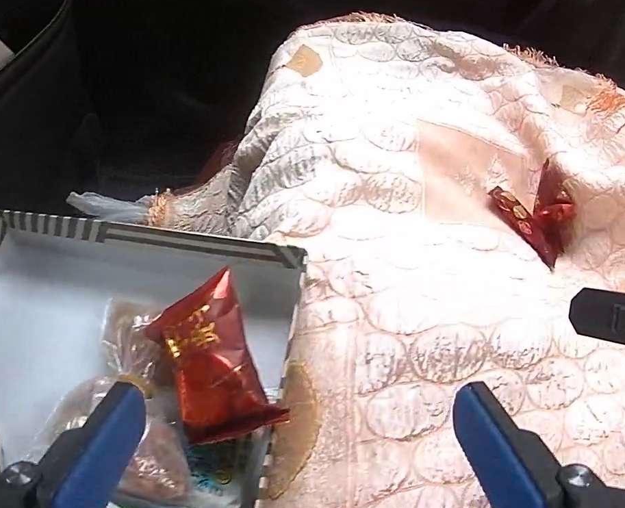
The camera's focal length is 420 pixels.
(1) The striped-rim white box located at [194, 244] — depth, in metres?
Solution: 0.231 m
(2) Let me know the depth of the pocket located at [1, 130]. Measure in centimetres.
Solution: 30.7 cm
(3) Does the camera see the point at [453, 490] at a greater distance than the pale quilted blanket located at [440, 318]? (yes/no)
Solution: No
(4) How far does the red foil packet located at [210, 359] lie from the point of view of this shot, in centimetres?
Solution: 16.8 cm
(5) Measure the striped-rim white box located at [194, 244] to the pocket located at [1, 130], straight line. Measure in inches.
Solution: 10.5 in
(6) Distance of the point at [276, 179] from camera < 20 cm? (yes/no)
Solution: No
